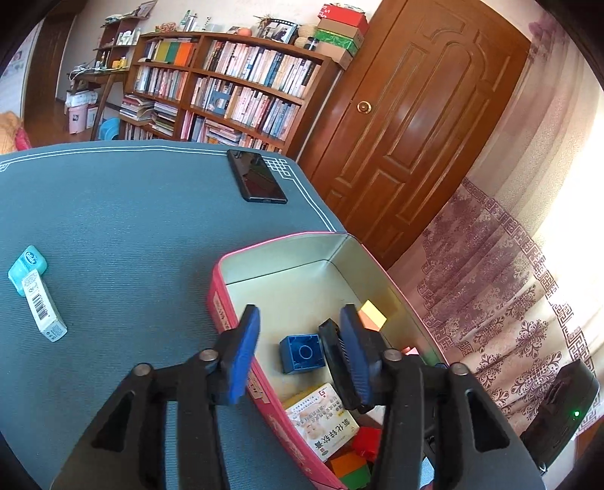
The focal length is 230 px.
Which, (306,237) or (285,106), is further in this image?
(285,106)

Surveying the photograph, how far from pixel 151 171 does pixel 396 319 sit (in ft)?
1.334

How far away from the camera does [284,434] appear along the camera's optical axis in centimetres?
12.5

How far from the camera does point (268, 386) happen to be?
0.125 meters

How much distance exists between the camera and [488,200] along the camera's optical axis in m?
0.588

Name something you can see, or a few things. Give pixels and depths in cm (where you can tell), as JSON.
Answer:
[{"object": "teal floss case", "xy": [28, 264]}, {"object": "pink tin box", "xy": [226, 313], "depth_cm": 15.7}, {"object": "blue brick", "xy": [302, 353], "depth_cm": 19.0}, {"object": "white barcode carton", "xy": [42, 311]}, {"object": "black phone", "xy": [256, 179], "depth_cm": 38.1}]

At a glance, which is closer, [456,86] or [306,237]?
[306,237]

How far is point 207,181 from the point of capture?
1.104 feet

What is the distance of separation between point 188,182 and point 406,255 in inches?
49.48

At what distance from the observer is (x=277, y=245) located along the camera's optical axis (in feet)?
0.721

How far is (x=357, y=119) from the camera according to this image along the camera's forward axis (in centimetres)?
105.6

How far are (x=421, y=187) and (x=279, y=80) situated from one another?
3.139 ft

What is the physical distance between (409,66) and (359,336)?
1.313 metres

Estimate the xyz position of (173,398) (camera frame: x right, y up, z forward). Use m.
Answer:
(-0.044, -0.052, 0.061)

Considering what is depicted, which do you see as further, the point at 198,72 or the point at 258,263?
the point at 198,72

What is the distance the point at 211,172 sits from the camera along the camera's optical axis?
35.9cm

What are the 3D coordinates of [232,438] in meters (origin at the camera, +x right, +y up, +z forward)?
(-0.051, -0.146, 0.133)

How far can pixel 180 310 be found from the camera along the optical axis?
19.0 centimetres
